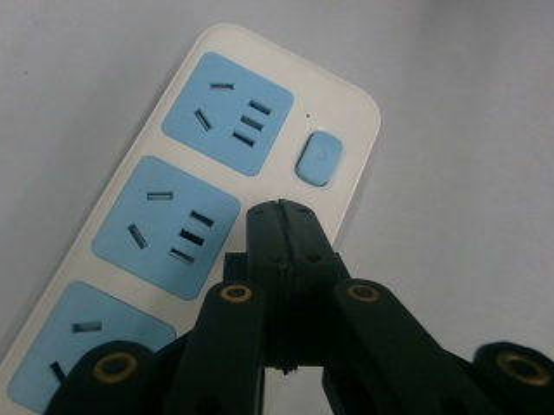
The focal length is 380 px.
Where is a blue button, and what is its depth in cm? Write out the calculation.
Position in the image: (319, 158)
Edges: (304, 151), (337, 166)
Size in pixels = √((337 − 304)² + (166 − 151)²) = 36 px
Actual size ≈ 1.2 cm
Depth = focal length × actual size / size in pixels = 380 × 1.2 / 36 = 12.7 cm
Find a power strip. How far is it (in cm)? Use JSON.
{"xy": [161, 222], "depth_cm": 11.3}
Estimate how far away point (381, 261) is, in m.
0.151
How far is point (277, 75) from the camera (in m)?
0.128
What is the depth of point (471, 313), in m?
0.151
